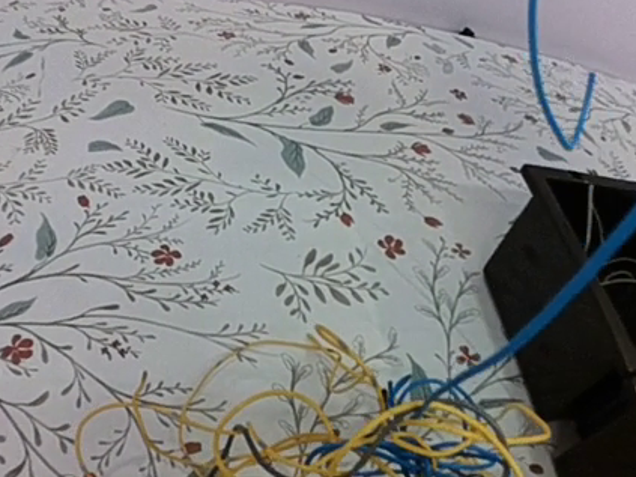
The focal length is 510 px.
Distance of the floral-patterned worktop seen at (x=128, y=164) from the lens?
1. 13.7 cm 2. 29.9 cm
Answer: 2
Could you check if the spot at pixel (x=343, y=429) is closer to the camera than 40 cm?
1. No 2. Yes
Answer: 2
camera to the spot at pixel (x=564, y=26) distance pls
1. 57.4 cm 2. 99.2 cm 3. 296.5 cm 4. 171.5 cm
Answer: 1
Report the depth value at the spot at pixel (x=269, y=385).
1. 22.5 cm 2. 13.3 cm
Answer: 1
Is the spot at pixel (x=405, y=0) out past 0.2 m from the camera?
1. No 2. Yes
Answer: 2
